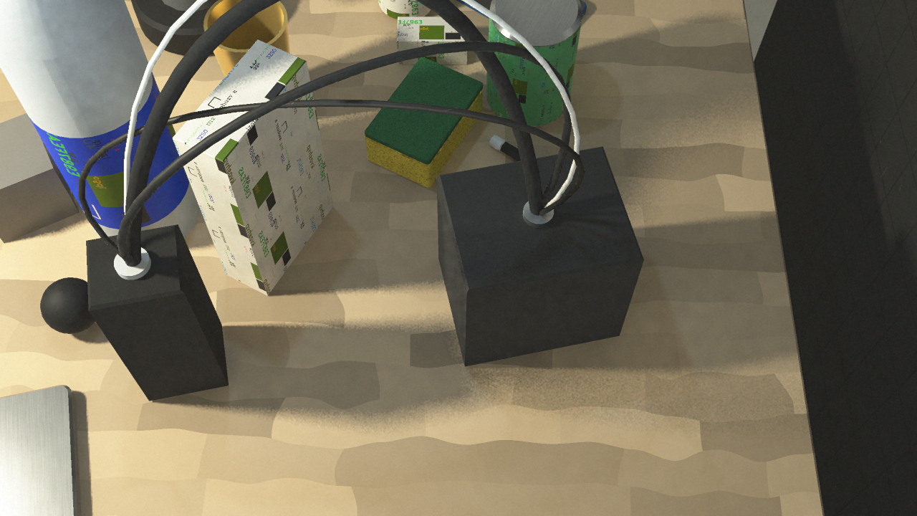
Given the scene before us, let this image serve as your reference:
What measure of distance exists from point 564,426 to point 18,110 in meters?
0.55

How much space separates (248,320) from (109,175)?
152mm

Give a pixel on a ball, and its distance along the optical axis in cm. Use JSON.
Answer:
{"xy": [66, 306], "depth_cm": 74.0}

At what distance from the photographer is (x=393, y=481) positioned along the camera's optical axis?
2.346 ft

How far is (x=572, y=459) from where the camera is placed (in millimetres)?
724

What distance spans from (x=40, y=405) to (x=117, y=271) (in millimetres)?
169

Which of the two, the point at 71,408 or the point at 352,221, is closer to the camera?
the point at 71,408

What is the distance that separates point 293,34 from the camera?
0.93 metres

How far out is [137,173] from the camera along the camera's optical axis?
0.56 m

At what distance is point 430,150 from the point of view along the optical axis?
2.673ft

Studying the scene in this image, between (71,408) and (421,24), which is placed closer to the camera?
(71,408)

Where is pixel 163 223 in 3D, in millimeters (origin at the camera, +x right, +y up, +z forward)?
(-230, 27, 785)

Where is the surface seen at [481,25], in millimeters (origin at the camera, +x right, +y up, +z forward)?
(22, 217, 937)

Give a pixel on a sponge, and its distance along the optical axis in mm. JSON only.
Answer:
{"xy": [422, 132], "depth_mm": 824}

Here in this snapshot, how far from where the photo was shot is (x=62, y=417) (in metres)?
0.73

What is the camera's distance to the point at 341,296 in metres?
0.79

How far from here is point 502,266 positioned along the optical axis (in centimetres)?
66.7

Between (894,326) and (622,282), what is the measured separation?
332 millimetres

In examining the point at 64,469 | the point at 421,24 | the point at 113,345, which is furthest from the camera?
the point at 421,24
